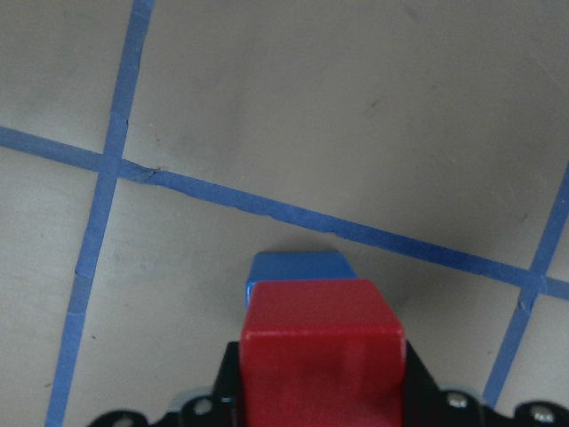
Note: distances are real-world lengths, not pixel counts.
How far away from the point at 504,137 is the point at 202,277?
0.580 ft

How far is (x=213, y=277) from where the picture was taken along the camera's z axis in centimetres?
22.5

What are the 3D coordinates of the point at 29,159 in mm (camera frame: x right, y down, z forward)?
(-133, -28, 214)

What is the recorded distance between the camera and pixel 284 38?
0.681 feet

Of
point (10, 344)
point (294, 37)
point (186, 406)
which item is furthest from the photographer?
point (10, 344)

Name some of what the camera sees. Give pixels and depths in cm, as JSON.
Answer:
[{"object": "red block", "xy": [324, 356], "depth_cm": 12.4}, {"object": "blue block", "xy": [298, 268], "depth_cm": 19.7}]

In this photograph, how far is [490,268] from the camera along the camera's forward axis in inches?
8.90

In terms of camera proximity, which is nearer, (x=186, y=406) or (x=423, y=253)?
(x=186, y=406)

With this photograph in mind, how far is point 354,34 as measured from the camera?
0.208 m

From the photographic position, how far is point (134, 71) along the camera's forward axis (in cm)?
20.9

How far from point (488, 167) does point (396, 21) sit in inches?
3.52

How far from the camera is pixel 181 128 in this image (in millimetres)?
213

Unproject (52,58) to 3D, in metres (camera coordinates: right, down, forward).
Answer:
(-0.118, -0.078, 0.207)

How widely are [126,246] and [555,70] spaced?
242 millimetres

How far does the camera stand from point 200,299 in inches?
8.92

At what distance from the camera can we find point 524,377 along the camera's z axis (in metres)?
0.236

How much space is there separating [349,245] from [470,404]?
0.121 meters

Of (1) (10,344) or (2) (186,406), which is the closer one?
(2) (186,406)
